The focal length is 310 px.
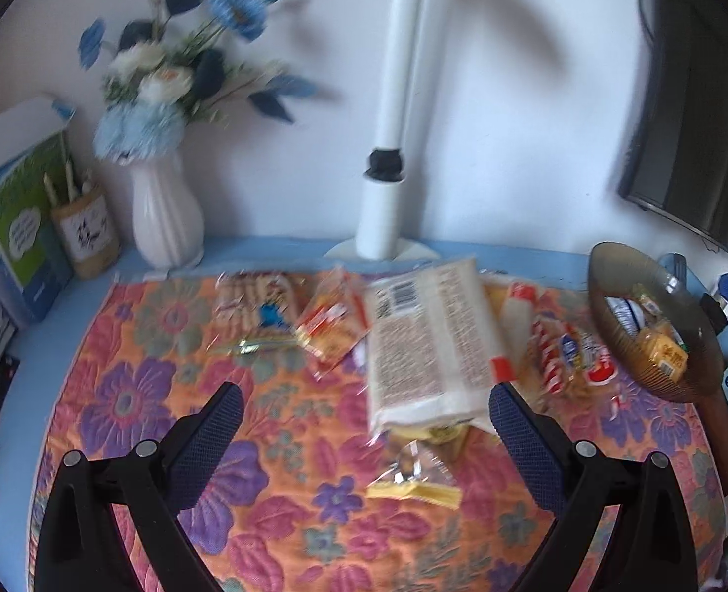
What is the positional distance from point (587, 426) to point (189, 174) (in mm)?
538

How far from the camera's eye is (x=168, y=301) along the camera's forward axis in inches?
11.26

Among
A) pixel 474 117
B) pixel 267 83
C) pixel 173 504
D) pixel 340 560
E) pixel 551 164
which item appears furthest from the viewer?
pixel 551 164

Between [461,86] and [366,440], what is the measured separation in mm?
376

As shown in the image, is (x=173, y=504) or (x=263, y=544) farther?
(x=263, y=544)

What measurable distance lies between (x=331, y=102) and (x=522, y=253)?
1.141 ft

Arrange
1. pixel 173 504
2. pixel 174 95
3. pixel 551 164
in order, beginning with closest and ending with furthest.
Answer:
pixel 173 504 < pixel 174 95 < pixel 551 164

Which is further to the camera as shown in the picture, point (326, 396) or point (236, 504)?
point (326, 396)

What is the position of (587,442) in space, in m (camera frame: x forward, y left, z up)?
(0.062, -0.064, -0.041)

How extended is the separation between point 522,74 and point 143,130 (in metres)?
0.419

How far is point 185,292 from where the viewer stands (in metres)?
0.296

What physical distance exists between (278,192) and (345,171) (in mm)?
90

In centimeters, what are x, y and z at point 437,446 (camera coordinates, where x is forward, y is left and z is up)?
(18.6, -5.0, -10.2)

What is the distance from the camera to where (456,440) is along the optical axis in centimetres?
19.9

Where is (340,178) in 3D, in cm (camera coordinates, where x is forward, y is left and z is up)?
(36.2, 3.0, 14.6)

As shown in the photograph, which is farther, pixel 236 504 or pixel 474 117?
pixel 474 117

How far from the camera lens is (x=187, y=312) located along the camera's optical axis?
28.0cm

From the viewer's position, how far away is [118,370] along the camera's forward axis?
21.8cm

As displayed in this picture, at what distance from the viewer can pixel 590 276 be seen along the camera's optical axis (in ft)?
0.946

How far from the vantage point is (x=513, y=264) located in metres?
0.402

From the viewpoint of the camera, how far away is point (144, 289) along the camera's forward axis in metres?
0.290

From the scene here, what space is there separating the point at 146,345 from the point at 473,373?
0.951 ft

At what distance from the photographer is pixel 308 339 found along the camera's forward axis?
0.794 feet
